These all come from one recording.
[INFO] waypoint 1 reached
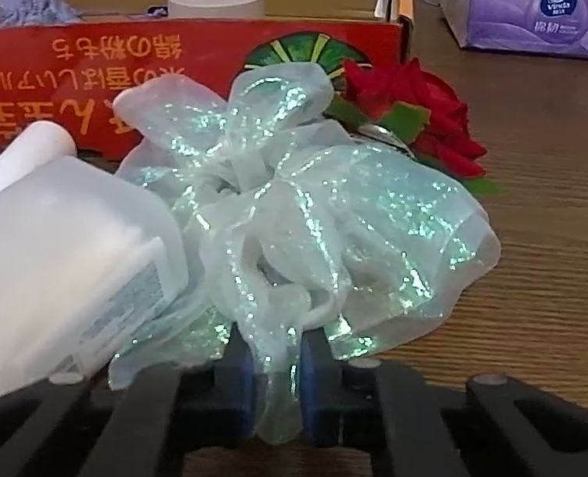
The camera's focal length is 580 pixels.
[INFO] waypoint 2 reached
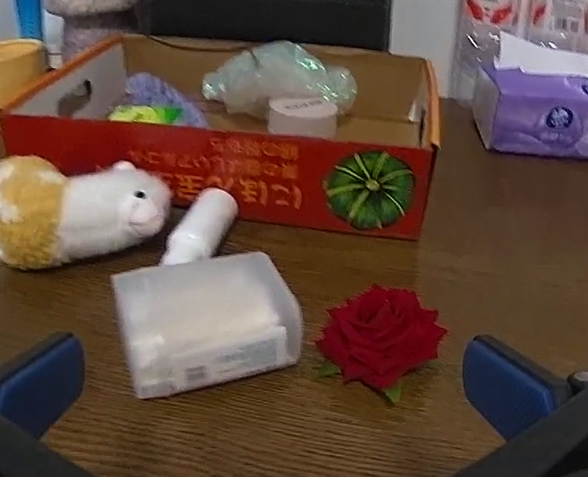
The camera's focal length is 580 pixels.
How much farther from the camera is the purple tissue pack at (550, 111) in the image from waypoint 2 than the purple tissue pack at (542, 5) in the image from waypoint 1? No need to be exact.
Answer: 15 cm
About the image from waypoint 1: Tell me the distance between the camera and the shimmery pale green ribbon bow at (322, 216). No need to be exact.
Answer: 14 cm
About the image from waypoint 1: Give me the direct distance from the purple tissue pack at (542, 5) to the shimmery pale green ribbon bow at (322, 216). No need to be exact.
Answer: 31 cm
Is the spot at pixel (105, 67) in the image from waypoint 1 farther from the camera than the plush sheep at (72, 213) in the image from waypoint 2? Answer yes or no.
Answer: no
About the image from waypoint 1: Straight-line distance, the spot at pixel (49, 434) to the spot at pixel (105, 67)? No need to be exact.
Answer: 19 cm
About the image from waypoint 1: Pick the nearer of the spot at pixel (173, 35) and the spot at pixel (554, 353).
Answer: the spot at pixel (554, 353)
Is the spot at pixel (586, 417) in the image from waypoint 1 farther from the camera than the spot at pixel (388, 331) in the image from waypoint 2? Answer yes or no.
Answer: no
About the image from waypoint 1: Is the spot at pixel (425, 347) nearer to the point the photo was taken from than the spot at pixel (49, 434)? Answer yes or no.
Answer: no
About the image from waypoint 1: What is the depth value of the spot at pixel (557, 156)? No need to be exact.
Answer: 27 cm
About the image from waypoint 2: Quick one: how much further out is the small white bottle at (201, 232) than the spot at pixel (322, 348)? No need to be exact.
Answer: 7 cm
